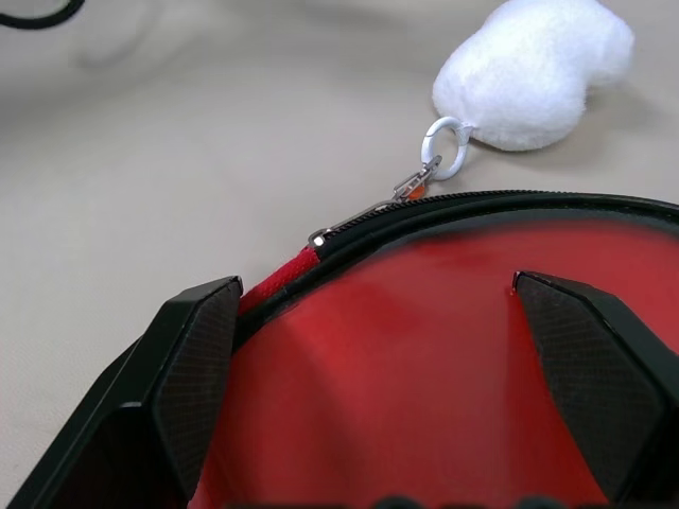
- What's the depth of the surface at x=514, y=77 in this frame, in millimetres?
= 133
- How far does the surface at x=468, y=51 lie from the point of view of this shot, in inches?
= 5.6
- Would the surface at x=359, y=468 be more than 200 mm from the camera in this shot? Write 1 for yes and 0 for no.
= 0
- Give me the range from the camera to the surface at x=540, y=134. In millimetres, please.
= 139
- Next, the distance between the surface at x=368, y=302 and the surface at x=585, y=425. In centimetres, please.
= 5.0
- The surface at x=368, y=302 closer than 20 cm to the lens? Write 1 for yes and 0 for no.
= 1
